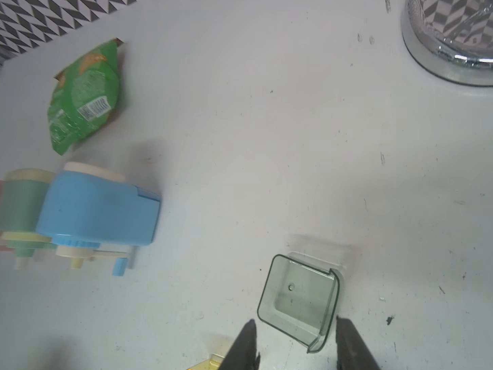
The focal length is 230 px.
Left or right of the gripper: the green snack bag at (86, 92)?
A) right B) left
B)
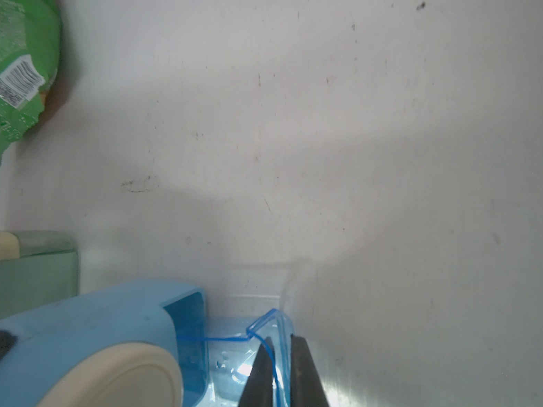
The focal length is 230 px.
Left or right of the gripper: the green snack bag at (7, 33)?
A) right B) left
B)
